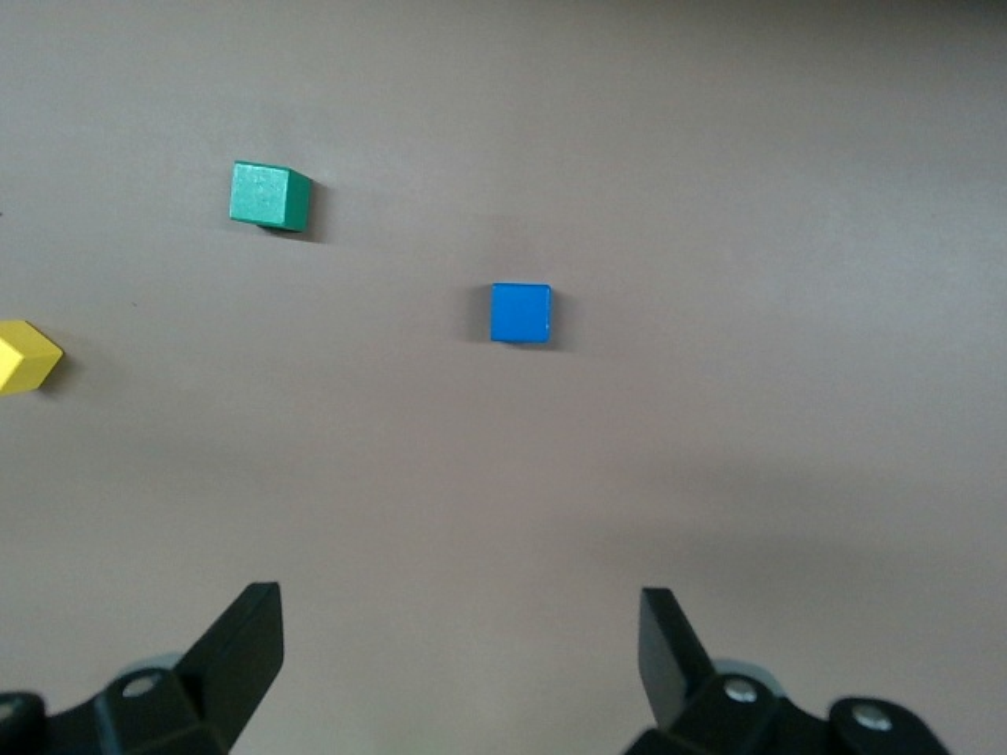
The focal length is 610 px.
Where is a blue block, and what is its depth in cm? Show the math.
Location: (523, 305)
Edge pixels: (521, 283), (521, 342)
Span in the image = 342 - 283 = 59 px
True span ~ 5.0 cm
Depth = focal length * true span / span in the image = 610 * 5.0 / 59 = 51.7 cm
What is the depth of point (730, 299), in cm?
56.3
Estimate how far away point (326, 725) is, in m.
0.635
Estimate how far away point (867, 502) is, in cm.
58.4
